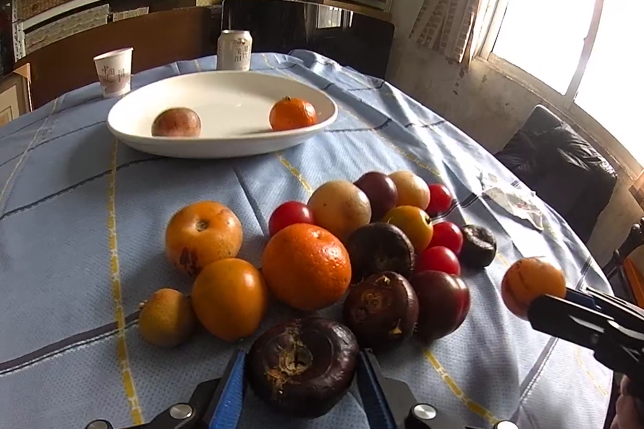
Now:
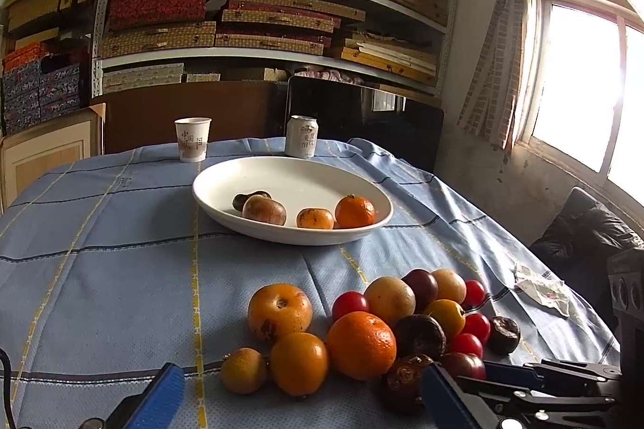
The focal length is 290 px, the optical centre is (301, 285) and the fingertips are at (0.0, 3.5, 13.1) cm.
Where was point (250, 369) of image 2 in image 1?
[169, 316]
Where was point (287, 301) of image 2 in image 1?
[208, 222]
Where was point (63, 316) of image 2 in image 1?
out of view
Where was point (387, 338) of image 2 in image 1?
[336, 254]
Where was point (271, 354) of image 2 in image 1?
[193, 293]
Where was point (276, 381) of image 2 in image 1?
[205, 326]
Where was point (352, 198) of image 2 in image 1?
[288, 100]
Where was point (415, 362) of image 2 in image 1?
[382, 284]
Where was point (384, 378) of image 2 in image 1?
[346, 308]
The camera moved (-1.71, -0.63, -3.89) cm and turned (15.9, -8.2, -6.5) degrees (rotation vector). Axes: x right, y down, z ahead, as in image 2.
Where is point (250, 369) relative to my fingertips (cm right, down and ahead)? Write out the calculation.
In image 1: (169, 316)
Lens distortion: too large to triangulate
Estimated depth ≈ 16.3 cm
Right of the camera ≈ -3.0 cm
Down from the camera ≈ 4.9 cm
From the fingertips = (right, down, depth) - fingertips = (-3.0, 4.9, 16.3) - (0.0, 3.5, 13.1) = (-3.0, 1.4, 3.2) cm
Between the fingers? no
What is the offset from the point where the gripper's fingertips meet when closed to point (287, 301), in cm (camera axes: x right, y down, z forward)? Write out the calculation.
In image 1: (208, 222)
Lens distortion: too large to triangulate
Estimated depth ≈ 19.6 cm
Right of the camera = (x - centre x) * depth / focal length = (287 - 301) * 19.6 / 290 = -0.9 cm
Down from the camera = (y - centre y) * depth / focal length = (301 - 285) * 19.6 / 290 = 1.1 cm
From the fingertips = (right, down, depth) - fingertips = (-0.9, 1.1, 19.6) - (0.0, 3.5, 13.1) = (-0.9, -2.4, 6.5) cm
Between the fingers? no
